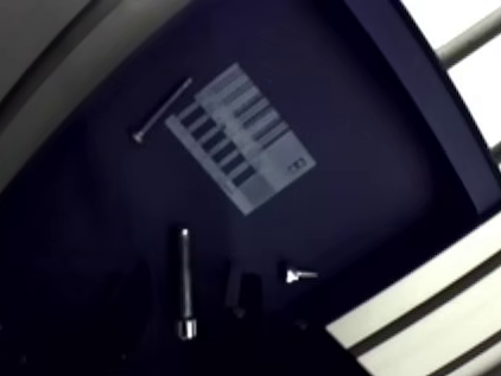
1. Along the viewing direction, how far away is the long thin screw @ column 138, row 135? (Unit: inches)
Around 6.4 in.
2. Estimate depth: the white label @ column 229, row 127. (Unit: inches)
Around 6.6 in.
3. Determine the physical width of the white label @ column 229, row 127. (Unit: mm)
Around 49 mm.
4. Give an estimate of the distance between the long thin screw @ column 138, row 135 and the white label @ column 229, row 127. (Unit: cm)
Around 3.4 cm.
